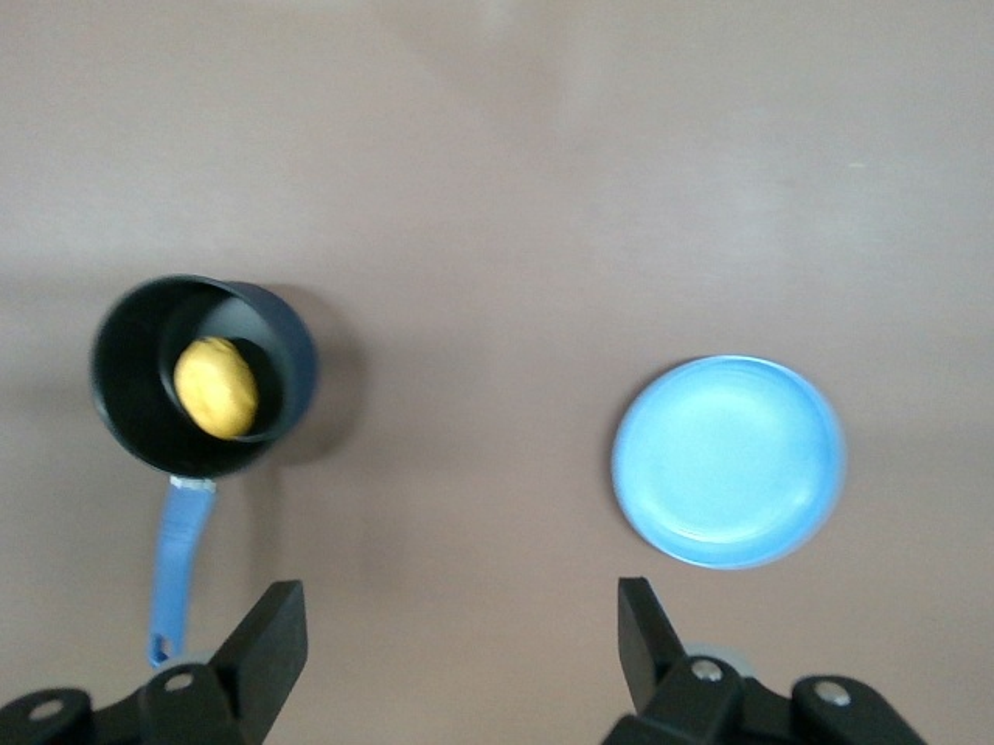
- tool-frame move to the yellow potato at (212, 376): left 238 mm / up 17 mm / forward 366 mm
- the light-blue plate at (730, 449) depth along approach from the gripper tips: 380 mm
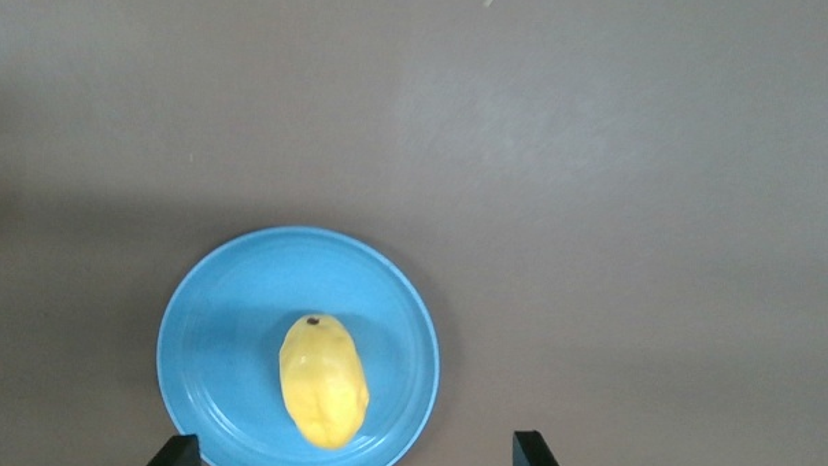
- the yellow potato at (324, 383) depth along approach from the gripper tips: 157 mm
